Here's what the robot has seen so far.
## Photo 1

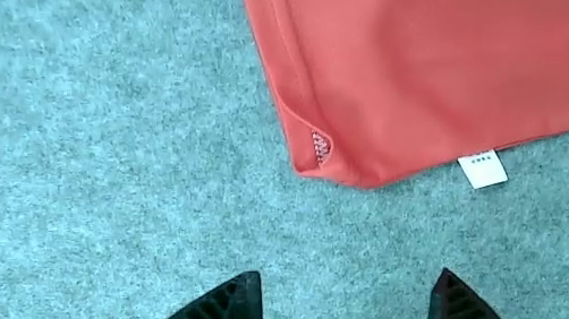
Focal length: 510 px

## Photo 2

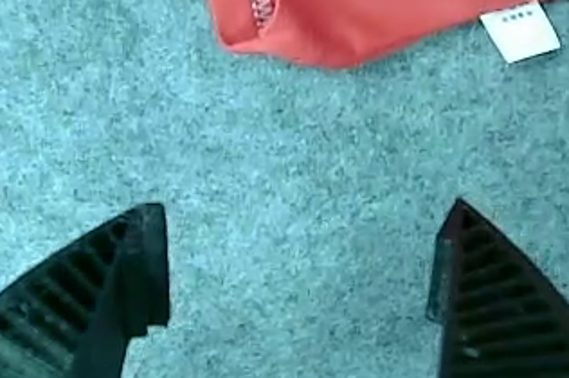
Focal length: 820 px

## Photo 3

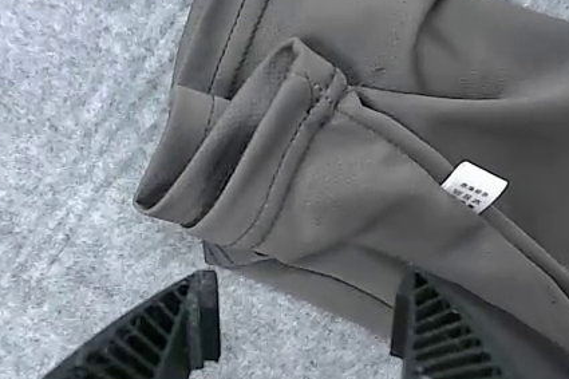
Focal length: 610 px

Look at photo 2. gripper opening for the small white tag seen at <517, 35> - 1.6 centimeters.
